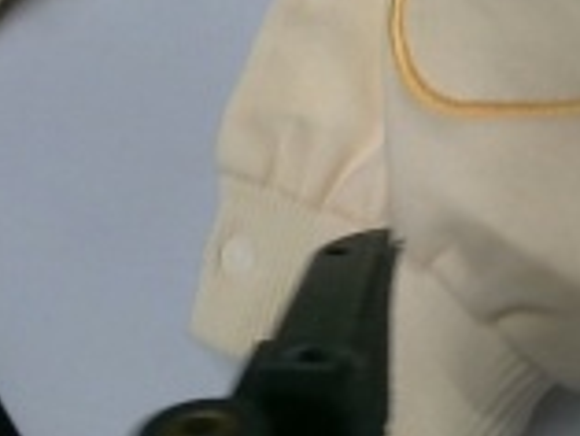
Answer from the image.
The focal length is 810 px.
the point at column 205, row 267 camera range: 18.4cm
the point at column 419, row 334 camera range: 13.5cm
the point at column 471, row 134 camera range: 12.9cm
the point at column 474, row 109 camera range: 13.3cm
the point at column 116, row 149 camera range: 23.3cm
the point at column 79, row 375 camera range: 21.0cm
